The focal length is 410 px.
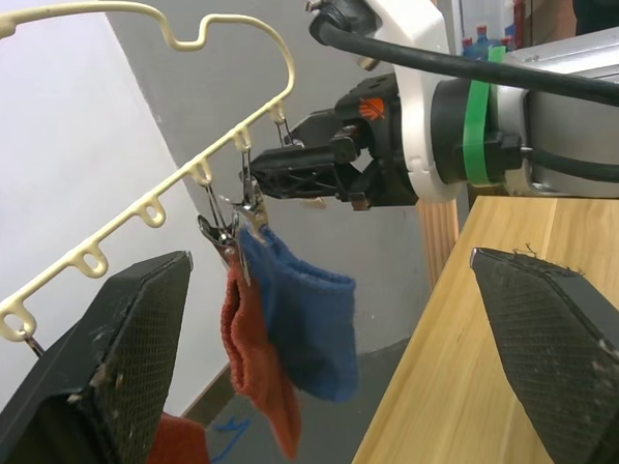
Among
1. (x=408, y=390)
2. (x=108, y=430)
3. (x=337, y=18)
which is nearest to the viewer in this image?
(x=108, y=430)

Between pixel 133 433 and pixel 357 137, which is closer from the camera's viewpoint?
pixel 133 433

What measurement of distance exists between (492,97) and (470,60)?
0.152 feet

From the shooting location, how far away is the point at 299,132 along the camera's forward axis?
0.223 m

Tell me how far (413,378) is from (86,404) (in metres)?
0.355

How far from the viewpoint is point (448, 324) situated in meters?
0.414

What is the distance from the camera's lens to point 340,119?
20.2cm

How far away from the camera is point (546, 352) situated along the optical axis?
0.251 ft

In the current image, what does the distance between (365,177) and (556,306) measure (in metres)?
0.139

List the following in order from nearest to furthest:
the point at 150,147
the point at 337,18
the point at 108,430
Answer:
the point at 108,430 → the point at 337,18 → the point at 150,147

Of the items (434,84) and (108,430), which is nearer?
(108,430)

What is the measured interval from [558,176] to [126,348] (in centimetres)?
17.6

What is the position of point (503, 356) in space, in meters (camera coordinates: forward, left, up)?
(0.095, -0.044, -0.028)

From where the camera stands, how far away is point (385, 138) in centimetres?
19.2

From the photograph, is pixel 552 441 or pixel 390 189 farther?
pixel 390 189

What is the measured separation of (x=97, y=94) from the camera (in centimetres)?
80.9

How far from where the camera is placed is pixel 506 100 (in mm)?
164

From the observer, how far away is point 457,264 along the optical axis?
48.6 centimetres

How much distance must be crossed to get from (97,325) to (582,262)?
0.480m

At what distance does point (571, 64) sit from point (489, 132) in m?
0.037

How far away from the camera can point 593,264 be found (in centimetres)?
41.9

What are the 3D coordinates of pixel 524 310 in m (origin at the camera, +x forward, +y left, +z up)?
(0.084, -0.043, -0.016)

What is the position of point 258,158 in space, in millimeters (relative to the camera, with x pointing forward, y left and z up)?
(230, 29, 41)
